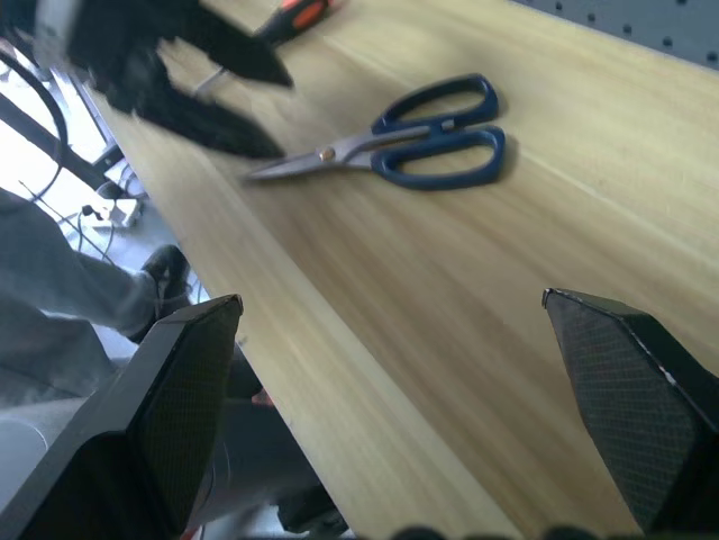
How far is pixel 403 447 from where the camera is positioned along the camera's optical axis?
19.9cm

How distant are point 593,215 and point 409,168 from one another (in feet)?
0.354

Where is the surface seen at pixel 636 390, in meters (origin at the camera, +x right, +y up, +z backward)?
(0.046, -0.020, -0.071)

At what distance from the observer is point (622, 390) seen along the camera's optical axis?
7.4 cm

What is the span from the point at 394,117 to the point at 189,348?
0.825 feet

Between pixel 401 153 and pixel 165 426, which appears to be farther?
pixel 401 153

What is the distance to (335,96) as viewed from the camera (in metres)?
0.334

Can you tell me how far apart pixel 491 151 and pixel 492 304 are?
0.326ft

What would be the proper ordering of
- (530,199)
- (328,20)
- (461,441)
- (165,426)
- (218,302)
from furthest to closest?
1. (328,20)
2. (530,199)
3. (461,441)
4. (218,302)
5. (165,426)

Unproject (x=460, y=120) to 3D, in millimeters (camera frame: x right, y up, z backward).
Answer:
(66, 93, -273)

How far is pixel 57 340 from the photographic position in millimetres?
832

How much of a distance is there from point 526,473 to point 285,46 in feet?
1.246

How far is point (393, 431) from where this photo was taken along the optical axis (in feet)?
0.669

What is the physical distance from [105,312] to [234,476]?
32.47 inches

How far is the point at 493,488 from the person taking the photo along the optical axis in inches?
7.13

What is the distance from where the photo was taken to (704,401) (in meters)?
0.060

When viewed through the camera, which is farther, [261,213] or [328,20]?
[328,20]

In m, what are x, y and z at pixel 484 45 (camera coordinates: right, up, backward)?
(0.093, 0.160, -0.311)

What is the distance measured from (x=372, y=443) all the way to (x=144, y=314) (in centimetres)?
106.5

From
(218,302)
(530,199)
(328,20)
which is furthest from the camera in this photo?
(328,20)

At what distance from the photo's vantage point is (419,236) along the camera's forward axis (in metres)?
0.251

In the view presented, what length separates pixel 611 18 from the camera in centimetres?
26.8
